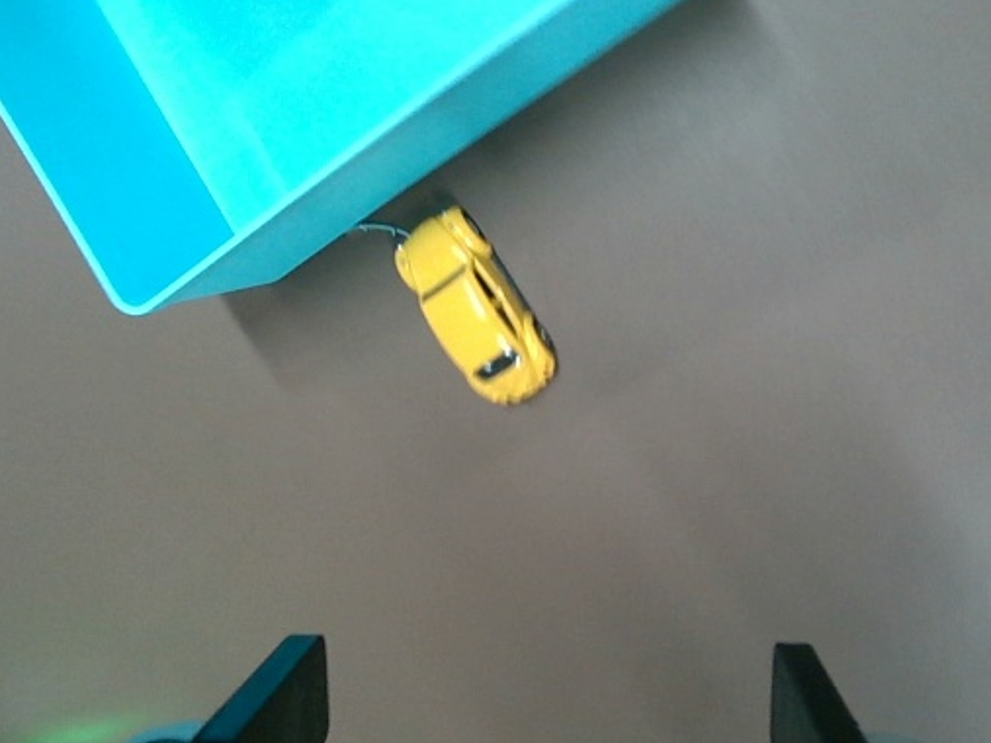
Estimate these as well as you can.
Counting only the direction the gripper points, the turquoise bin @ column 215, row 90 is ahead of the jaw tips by 29 centimeters.
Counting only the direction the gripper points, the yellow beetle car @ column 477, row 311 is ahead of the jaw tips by 24 centimeters.
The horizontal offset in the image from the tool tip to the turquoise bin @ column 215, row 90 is 21 centimeters to the left.
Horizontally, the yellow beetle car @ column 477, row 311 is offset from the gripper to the left.
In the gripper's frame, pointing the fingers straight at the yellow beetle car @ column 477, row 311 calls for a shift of 5 centimeters to the left and 9 centimeters up.
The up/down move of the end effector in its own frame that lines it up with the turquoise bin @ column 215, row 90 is 22 centimeters up.
